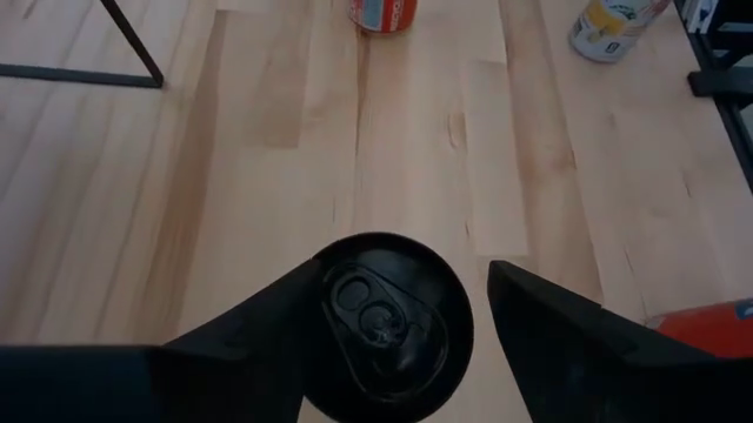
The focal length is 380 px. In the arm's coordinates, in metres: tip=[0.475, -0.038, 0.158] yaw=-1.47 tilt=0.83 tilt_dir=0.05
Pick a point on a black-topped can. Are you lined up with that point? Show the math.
Black-topped can: pixel (382, 323)
Going straight down, the gripper lands at: (412, 285)
Gap right in the image ≈ -0.009 m
Gap up in the image ≈ -0.011 m
Image right, in the arm's axes = (cos(yaw), sin(yaw)) = (cos(-1.47), sin(-1.47)) = (0.101, -0.995)
Image up, in the arm's axes = (-sin(yaw), cos(yaw)) = (0.995, 0.101)
Move = gap right × image right + gap up × image up = -0.009 × (0.101, -0.995) + (-0.011) × (0.995, 0.101) = (-0.012, 0.008) m
Target = tip + move = (0.475, -0.038) + (-0.012, 0.008) = (0.463, -0.030) m
Distance to move = √((-0.012)² + 0.008²) = 0.014 m
Lined up (within 0.02 m)? 0.014 < 0.02, so yes
